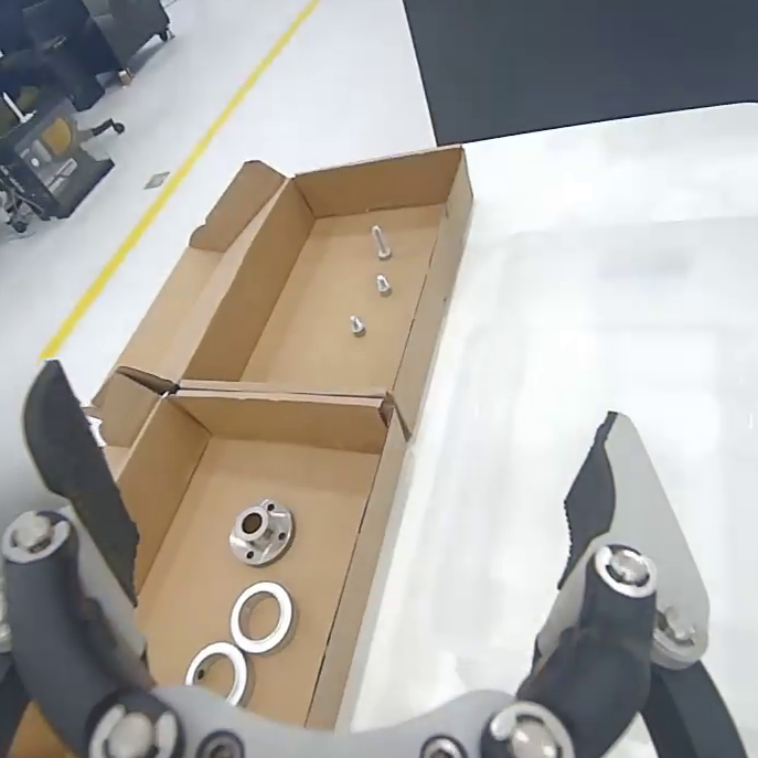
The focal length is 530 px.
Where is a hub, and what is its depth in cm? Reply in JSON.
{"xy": [264, 532], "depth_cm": 41.4}
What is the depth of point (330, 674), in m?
0.31
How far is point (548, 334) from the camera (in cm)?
45.0
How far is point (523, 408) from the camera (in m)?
0.42
